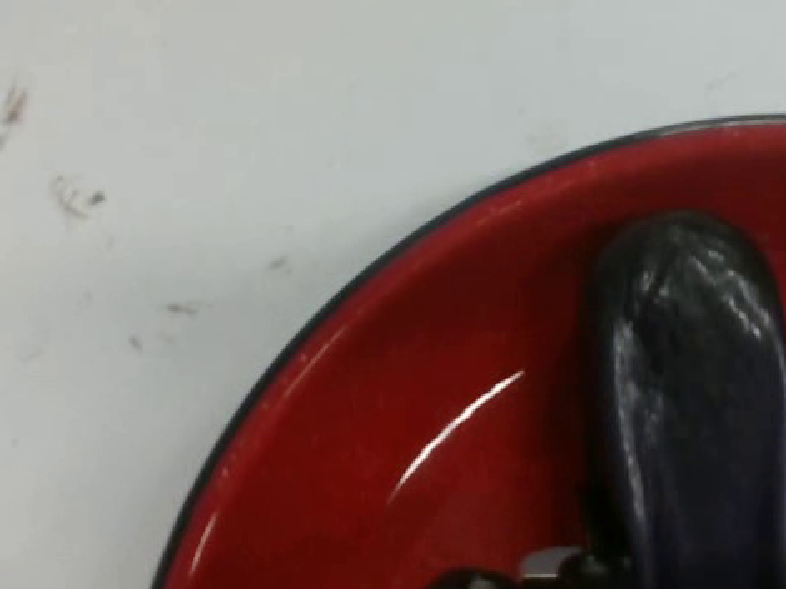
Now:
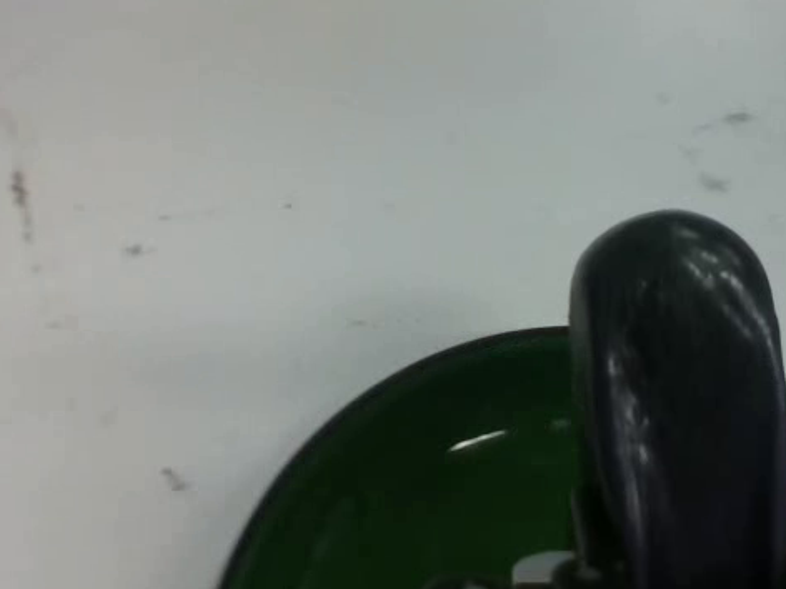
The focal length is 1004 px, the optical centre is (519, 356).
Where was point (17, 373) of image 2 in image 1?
out of view
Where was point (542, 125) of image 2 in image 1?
out of view
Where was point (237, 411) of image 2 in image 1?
out of view
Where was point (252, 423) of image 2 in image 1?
out of view
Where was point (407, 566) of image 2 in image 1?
out of view
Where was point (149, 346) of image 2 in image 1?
out of view
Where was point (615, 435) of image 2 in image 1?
moved
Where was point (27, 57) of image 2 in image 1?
out of view
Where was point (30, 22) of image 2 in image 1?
out of view
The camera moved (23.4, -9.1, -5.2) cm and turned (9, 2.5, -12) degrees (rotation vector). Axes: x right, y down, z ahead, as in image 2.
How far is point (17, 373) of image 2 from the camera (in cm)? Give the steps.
In image 1: out of view, so can't triangulate
Estimated depth ≈ 34.5 cm
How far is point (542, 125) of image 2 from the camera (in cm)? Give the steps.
In image 1: out of view, so can't triangulate
Estimated depth ≈ 41.3 cm
